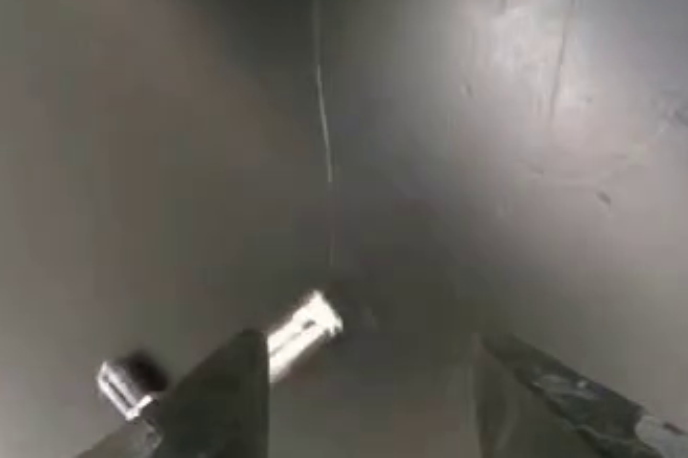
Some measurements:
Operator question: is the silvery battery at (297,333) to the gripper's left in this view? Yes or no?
yes
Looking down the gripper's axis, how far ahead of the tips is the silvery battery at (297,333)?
4.6cm
